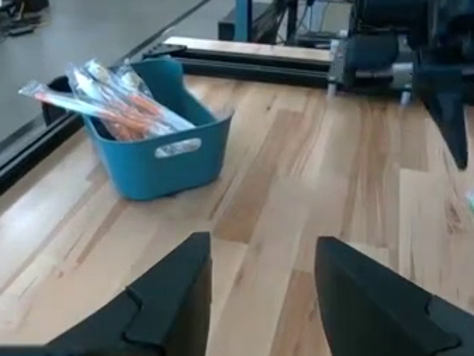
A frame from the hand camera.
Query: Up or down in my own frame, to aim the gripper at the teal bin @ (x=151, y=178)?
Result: Down.
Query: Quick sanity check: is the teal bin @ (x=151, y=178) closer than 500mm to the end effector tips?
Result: Yes.
